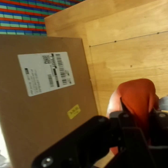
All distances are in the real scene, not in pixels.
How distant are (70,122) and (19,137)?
150mm

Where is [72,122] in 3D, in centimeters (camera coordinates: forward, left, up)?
(51.9, 3.4, -11.6)

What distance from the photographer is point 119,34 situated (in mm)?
497

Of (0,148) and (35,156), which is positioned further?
(0,148)

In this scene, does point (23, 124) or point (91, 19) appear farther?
point (91, 19)

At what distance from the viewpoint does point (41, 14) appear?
1.048m

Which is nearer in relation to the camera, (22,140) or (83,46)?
(22,140)

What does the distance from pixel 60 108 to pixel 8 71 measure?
16.7cm

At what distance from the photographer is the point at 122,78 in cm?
51.8

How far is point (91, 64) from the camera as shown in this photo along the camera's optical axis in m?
0.598

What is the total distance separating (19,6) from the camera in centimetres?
95.5

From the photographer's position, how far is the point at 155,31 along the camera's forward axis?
16.61 inches

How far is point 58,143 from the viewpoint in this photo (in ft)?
0.324

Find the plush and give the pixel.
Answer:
[139, 93]

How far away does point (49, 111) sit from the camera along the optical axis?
468 mm

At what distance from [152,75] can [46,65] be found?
0.951 feet

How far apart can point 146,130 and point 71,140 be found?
0.216ft

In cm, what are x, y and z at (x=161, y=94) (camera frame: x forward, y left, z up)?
(43.9, -20.7, -2.8)
